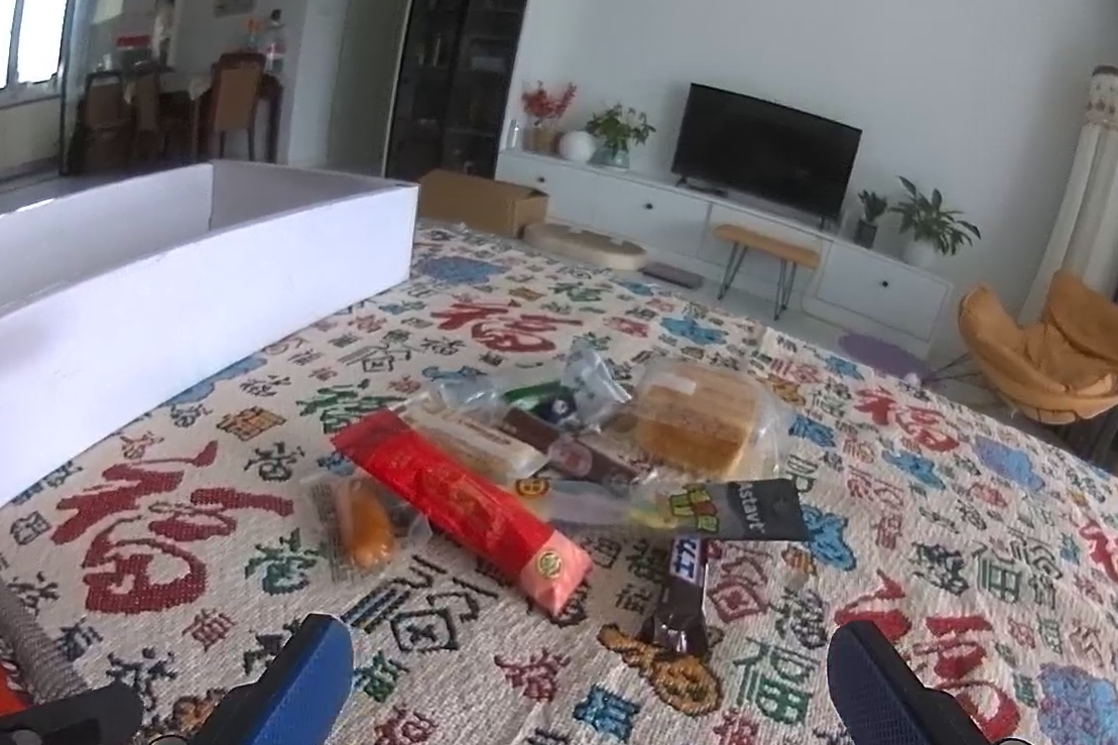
the red foil packet seen at <460, 502> span across:
3.0 centimeters.
est. length of the red foil packet seen at <460, 502>:
13.0 centimeters.
camera depth of the red foil packet seen at <460, 502>:
27.3 centimeters.
